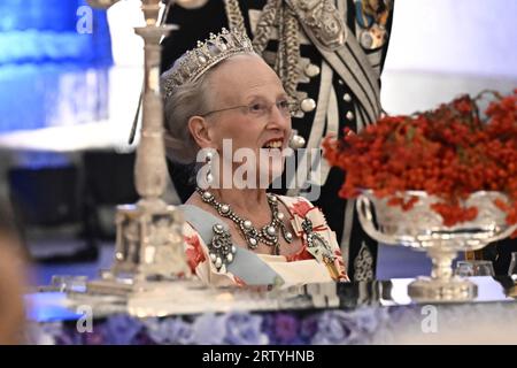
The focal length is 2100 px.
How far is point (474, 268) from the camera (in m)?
5.00
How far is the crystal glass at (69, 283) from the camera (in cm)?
404.3
